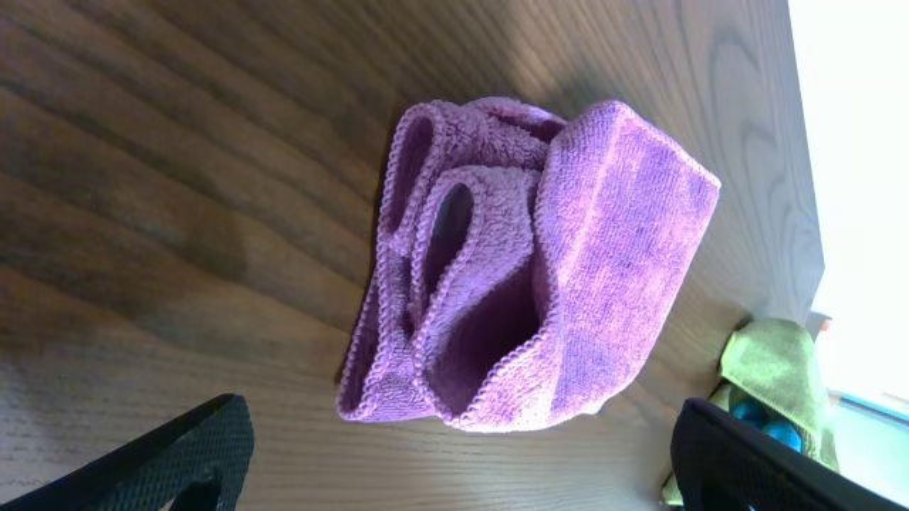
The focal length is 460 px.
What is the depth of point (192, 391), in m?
0.121
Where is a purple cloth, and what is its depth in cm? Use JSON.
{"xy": [529, 277], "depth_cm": 14.4}
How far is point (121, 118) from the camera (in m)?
0.096
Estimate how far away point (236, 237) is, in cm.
11.8
